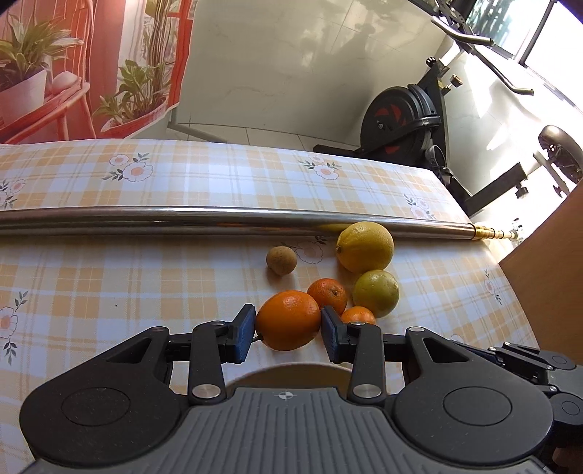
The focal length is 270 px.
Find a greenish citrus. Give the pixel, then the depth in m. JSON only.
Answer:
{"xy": [376, 292], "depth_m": 0.239}

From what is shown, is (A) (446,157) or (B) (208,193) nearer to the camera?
(B) (208,193)

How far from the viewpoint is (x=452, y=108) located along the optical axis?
1047 millimetres

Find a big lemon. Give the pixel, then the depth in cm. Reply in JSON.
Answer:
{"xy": [365, 247], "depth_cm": 26.1}

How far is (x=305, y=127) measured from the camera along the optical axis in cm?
140.7

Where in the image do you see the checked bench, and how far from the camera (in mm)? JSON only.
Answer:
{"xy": [109, 284], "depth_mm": 201}

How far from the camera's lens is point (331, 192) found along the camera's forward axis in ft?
1.228

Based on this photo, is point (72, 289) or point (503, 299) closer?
point (72, 289)

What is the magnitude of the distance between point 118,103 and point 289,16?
2.707 ft

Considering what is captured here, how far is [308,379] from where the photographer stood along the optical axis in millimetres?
189

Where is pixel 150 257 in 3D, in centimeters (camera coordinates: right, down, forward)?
(-12.6, 1.0, 23.1)

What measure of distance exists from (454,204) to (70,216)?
0.635 metres

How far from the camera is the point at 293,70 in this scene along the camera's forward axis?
3.697ft

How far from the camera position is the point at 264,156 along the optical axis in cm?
38.5

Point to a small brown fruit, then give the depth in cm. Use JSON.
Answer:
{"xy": [281, 260], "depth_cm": 25.1}

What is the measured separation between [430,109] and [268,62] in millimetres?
754

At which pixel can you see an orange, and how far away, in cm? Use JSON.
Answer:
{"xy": [288, 320], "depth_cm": 13.2}

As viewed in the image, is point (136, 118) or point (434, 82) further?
point (434, 82)

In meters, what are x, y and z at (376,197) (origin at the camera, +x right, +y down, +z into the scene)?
(0.140, -0.077, 0.404)

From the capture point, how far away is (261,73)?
3.601ft

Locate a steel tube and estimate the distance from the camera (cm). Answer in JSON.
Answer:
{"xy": [182, 219], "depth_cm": 24.0}

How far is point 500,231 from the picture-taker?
0.461 metres

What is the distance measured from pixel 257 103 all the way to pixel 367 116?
57.7 centimetres
